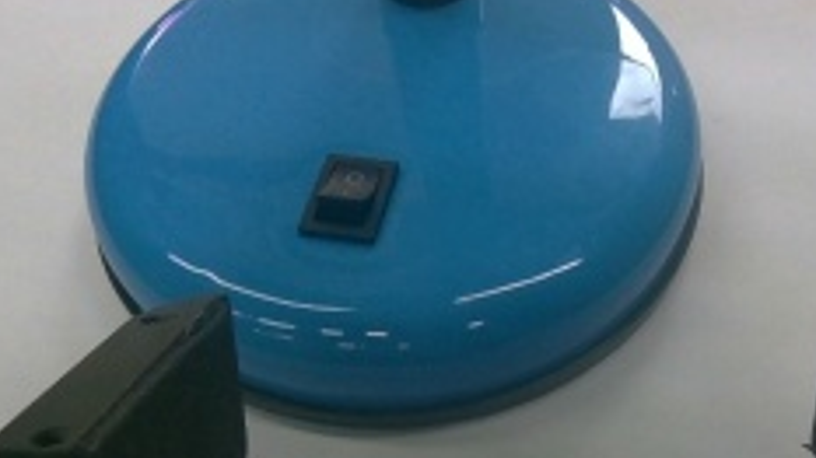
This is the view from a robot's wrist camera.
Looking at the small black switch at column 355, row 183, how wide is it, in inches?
0.5
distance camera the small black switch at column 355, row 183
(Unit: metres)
0.152
